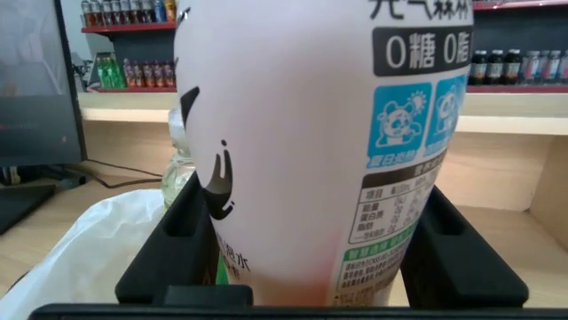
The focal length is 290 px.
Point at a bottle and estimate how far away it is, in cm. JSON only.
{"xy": [311, 151], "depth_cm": 5.7}
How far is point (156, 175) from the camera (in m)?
0.586
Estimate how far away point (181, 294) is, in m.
0.061
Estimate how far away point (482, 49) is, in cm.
163.3
